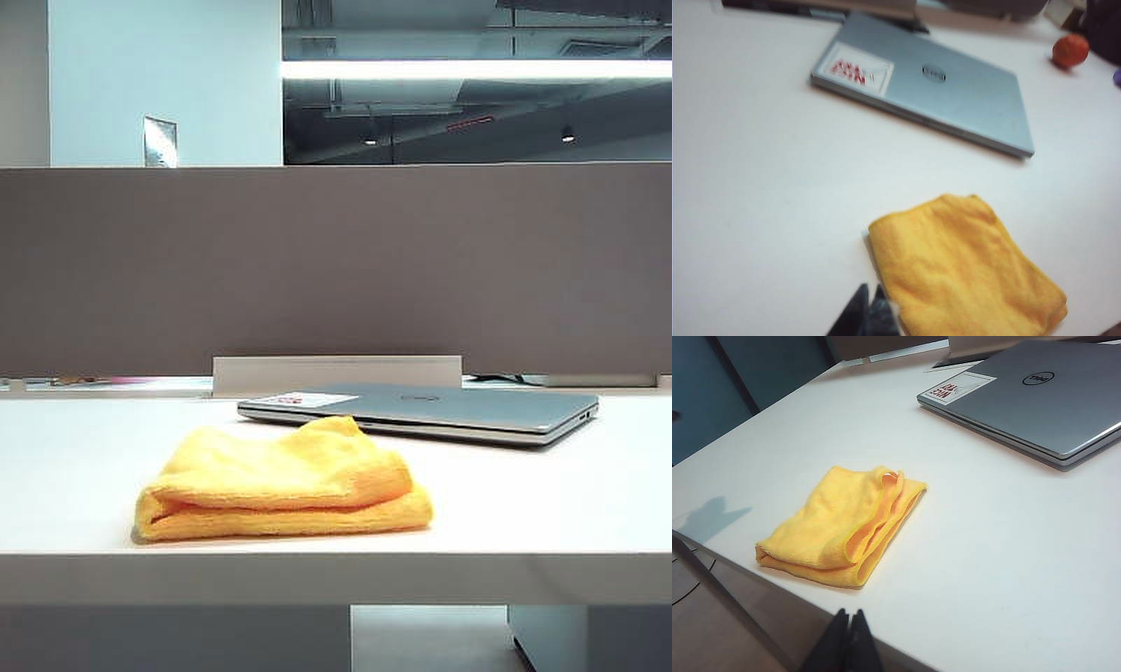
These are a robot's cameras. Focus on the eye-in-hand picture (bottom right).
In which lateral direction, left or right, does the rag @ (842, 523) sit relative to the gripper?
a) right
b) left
b) left
